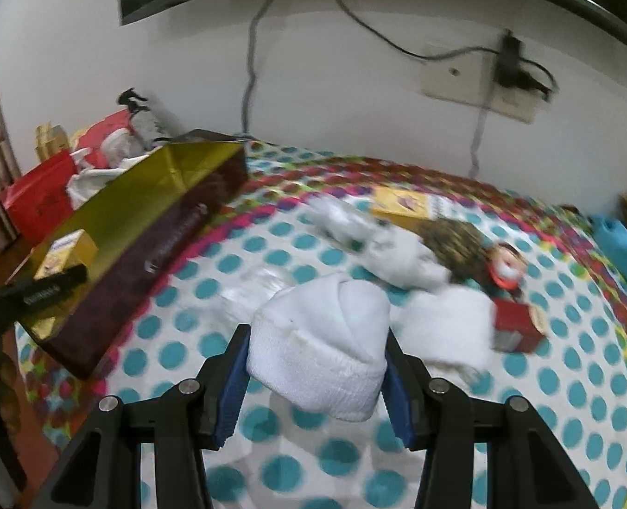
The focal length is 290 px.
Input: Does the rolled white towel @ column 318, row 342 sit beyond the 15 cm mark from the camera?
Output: no
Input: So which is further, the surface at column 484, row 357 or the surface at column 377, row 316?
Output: the surface at column 484, row 357
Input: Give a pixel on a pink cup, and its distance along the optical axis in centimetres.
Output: not in view
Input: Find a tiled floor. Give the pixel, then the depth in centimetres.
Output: tiled floor not visible
